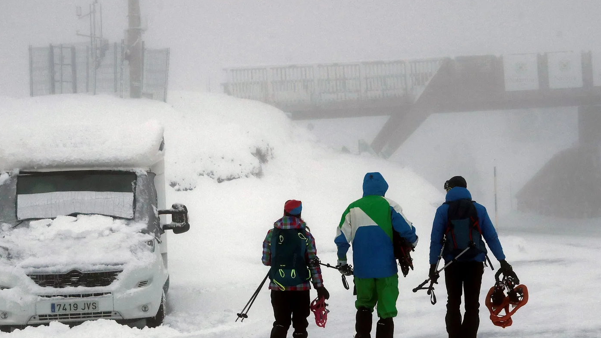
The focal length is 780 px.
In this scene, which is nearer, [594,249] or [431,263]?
[431,263]

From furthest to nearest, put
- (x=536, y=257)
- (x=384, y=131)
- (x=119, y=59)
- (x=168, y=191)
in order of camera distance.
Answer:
(x=384, y=131) → (x=119, y=59) → (x=168, y=191) → (x=536, y=257)

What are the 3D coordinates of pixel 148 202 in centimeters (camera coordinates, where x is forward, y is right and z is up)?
(1060, -204, -45)

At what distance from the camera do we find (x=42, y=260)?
930cm

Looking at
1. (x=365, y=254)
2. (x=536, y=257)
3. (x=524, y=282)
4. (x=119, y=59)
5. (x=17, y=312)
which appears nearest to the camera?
(x=365, y=254)

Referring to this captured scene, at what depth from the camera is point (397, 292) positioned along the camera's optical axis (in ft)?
23.3

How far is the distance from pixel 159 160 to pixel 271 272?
4.75 metres

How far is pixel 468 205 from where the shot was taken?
23.4 feet

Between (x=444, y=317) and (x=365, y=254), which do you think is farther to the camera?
(x=444, y=317)

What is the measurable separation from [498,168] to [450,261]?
4957 centimetres

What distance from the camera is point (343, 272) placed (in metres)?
6.88

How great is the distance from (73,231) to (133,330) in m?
1.47

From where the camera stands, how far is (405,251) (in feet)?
23.2

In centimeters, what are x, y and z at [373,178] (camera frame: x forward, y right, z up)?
(725, 68, -9)

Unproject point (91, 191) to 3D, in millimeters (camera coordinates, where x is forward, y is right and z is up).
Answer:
(10414, -2762, -303)

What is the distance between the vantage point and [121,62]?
3115cm

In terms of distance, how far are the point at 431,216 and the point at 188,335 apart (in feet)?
64.2

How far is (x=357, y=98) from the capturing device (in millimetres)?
37511

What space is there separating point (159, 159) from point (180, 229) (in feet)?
3.96

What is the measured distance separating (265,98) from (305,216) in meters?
15.9

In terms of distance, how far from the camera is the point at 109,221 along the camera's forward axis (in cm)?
996

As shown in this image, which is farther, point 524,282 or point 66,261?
point 524,282

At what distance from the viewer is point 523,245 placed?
19.1 meters
